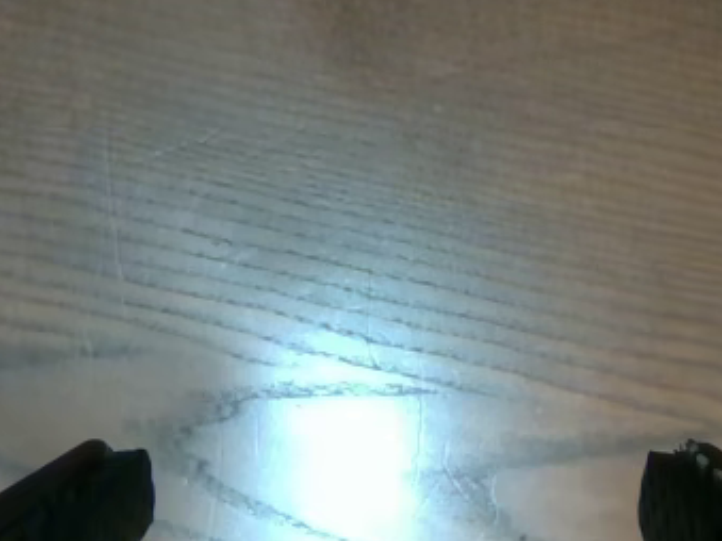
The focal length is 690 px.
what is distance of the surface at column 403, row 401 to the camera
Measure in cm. ~25.1 cm
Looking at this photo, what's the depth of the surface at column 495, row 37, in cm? ~20.6 cm
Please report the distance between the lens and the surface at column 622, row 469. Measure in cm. ~26.2 cm
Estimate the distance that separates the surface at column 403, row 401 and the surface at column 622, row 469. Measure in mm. ~90 mm
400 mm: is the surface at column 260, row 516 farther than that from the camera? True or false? false
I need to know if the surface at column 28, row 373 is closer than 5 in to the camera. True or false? false
